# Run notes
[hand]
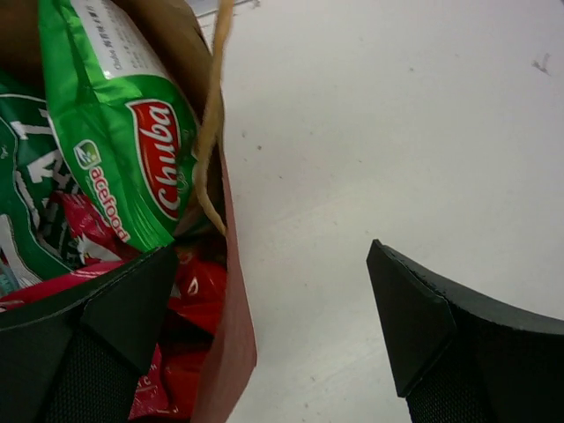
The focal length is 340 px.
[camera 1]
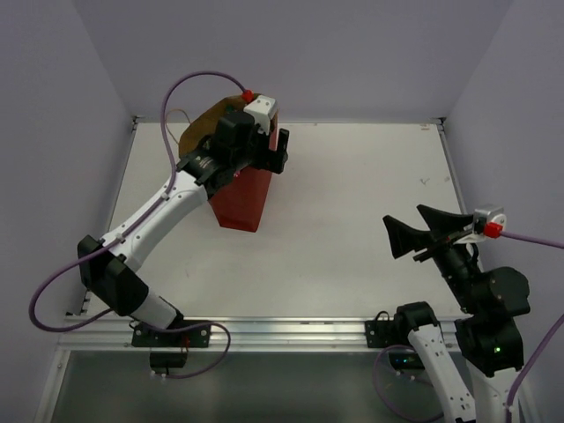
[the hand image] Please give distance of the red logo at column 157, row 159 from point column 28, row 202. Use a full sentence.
From the red logo at column 157, row 159 to point column 28, row 202 it is 10.0cm.
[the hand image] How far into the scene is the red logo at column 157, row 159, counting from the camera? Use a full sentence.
Looking through the camera, the red logo at column 157, row 159 is about 18.3cm away.
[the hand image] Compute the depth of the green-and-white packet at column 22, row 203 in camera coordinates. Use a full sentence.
Along the camera's viewing axis, the green-and-white packet at column 22, row 203 is 21.1cm out.
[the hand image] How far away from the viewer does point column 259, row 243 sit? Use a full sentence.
In camera coordinates, point column 259, row 243 has a depth of 41.5cm.
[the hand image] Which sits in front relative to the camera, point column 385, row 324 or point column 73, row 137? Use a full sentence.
From the camera's viewpoint, the closer of point column 385, row 324 and point column 73, row 137 is point column 385, row 324.
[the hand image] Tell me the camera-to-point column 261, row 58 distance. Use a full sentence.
In camera coordinates, point column 261, row 58 has a depth of 46.1cm.
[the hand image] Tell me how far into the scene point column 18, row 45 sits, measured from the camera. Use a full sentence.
Seen from the camera, point column 18, row 45 lies at a depth of 21.4cm.
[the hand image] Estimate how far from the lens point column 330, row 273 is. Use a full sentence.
Point column 330, row 273 is at a depth of 41.7cm.
